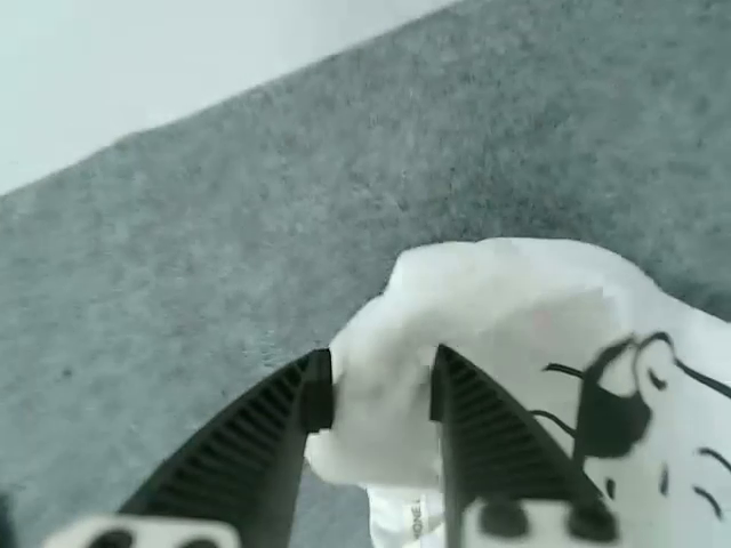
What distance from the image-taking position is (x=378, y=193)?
0.896ft

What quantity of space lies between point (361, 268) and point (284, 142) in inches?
3.51

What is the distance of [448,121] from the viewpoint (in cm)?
27.6

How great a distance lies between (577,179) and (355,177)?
0.11 meters

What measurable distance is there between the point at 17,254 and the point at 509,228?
0.931 ft

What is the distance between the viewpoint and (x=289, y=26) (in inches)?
11.71

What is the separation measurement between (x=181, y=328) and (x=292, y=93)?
0.15m

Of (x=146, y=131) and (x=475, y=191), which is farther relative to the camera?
(x=146, y=131)

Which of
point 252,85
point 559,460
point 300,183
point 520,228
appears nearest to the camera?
point 559,460

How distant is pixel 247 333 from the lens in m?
0.27

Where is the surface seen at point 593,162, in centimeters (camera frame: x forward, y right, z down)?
(25.4, 11.3, -5.5)

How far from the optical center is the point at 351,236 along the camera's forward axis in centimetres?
27.0

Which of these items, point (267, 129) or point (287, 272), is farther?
point (267, 129)

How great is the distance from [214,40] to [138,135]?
0.07m

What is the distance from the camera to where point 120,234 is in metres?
0.30

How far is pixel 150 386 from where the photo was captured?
0.27 metres

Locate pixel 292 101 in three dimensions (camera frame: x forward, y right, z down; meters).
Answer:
(0.299, -0.041, -0.100)

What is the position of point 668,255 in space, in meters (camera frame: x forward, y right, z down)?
(0.235, 0.139, -0.009)

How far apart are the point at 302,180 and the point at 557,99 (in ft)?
0.46

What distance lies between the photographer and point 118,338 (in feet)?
0.92

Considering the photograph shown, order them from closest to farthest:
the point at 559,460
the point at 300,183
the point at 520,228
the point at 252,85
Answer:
the point at 559,460 < the point at 520,228 < the point at 300,183 < the point at 252,85

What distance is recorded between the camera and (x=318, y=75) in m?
0.30

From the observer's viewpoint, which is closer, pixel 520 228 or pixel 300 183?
pixel 520 228
